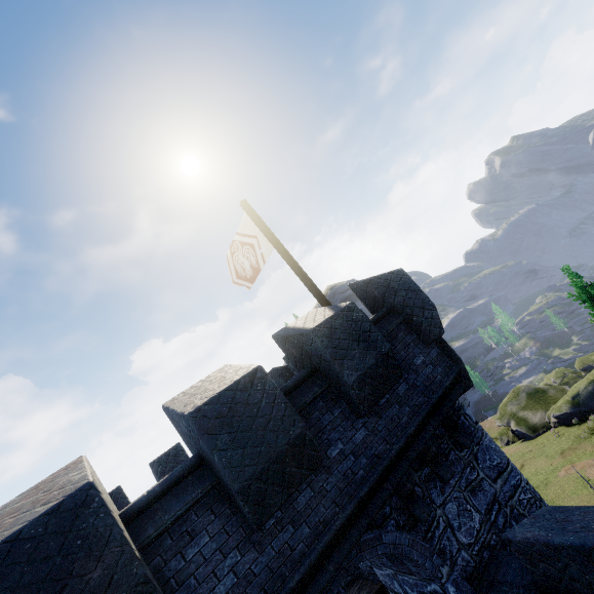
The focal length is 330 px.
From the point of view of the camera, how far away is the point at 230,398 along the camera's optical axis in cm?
474

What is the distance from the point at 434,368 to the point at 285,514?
4.46 metres

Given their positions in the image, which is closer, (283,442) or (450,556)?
(283,442)

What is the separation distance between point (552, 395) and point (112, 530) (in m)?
51.9

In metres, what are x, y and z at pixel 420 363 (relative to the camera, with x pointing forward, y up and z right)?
(7.23, -1.52, 2.73)

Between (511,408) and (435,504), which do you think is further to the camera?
(511,408)

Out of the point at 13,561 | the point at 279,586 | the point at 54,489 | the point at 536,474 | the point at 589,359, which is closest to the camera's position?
the point at 13,561

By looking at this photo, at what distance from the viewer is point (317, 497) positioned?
16.3ft

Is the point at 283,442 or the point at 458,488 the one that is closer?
the point at 283,442

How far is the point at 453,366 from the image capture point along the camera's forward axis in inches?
299

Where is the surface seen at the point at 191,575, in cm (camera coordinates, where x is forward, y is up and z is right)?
(394, -349, -132)

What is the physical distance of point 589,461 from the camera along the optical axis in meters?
28.9

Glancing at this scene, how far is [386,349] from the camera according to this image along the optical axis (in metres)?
6.37

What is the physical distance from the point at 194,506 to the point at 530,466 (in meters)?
43.8

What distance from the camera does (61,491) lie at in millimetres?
3704

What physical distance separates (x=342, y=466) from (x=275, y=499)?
4.61 ft

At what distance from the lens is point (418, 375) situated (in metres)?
7.02

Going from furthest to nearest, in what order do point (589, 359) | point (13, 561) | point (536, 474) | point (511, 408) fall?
point (589, 359) > point (511, 408) > point (536, 474) > point (13, 561)

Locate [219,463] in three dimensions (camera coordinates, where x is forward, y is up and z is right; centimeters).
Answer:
(425, -223, -103)

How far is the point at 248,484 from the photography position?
4.27 meters

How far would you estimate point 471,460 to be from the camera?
702 centimetres

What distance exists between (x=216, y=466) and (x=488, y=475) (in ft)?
20.1

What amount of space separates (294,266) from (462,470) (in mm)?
6049
